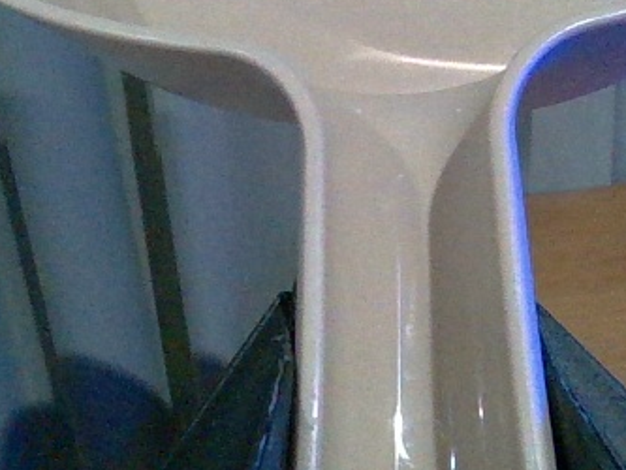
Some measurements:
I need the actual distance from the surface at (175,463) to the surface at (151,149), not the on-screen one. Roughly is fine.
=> 0.66 meters
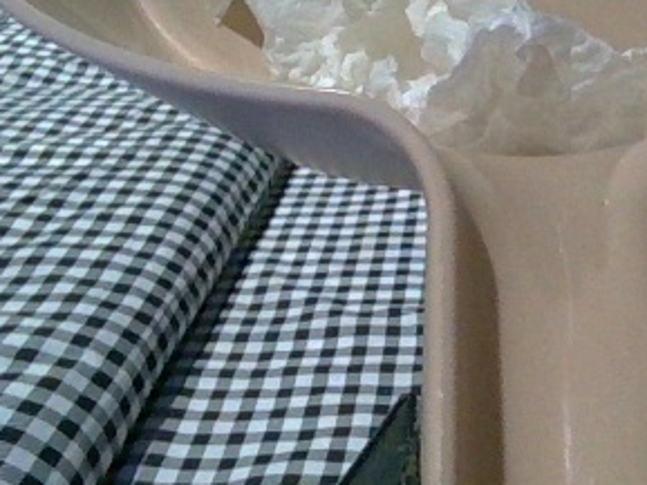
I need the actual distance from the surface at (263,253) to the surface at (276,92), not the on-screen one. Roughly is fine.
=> 0.66 meters
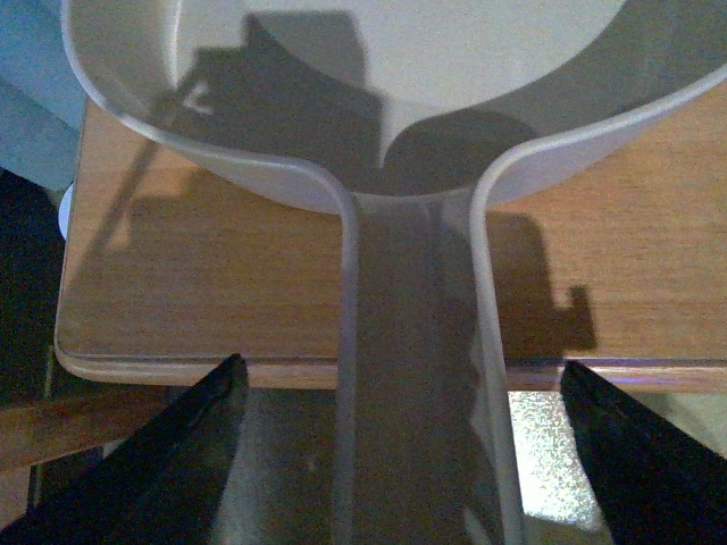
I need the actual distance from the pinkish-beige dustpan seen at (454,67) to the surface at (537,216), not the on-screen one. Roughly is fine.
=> 0.07 meters
